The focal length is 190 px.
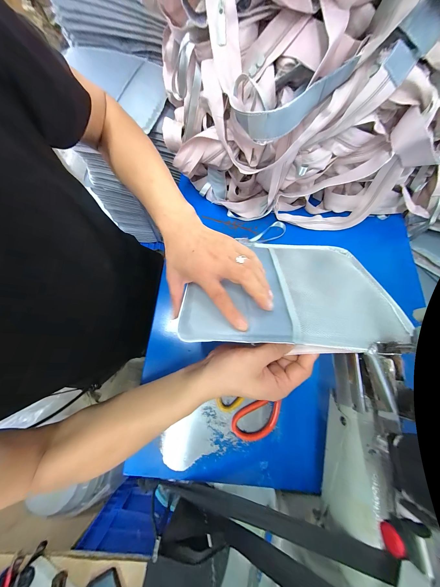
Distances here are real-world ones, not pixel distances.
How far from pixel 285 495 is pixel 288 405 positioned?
0.12 m

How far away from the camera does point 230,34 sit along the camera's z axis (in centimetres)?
25.4

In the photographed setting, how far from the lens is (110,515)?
659 millimetres

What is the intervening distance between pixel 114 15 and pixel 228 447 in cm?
94.6

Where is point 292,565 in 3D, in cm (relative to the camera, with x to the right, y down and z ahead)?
(8.2, 30.7, 21.3)

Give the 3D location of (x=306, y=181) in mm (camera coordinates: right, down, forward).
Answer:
(176, -228, 383)

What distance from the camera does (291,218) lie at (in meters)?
0.45

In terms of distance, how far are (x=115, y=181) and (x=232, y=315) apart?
1.948ft

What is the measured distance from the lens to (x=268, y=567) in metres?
0.22

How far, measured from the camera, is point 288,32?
24.7 centimetres

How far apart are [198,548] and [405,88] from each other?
0.69m

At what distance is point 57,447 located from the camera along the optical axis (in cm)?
22.5

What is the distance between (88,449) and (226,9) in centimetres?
57.4

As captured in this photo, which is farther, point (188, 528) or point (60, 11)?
point (60, 11)

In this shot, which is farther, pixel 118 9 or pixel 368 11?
pixel 118 9

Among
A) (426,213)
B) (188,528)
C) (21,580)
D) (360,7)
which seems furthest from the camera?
(21,580)

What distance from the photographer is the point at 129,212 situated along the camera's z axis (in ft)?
2.34

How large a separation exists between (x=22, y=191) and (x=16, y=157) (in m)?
0.03

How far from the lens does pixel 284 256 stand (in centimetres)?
34.4

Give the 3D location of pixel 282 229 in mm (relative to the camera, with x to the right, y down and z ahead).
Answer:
(144, -147, 431)

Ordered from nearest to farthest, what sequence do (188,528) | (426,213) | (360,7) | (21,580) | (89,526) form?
(360,7) → (188,528) → (426,213) → (21,580) → (89,526)

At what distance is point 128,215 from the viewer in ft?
2.42

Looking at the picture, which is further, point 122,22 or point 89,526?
point 89,526
